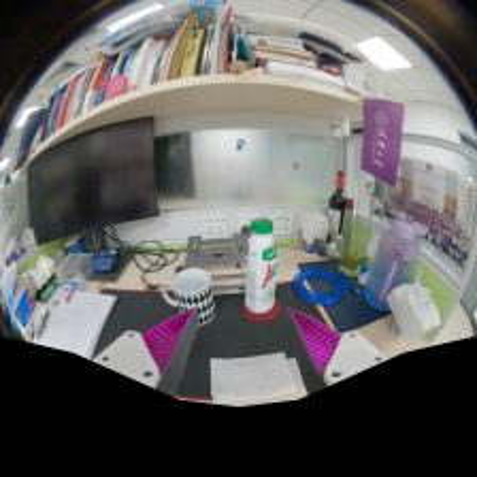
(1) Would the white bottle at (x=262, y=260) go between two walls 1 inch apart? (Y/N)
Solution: N
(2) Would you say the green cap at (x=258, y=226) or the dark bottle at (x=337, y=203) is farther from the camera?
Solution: dark bottle
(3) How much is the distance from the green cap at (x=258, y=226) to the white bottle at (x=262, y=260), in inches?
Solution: 2.5
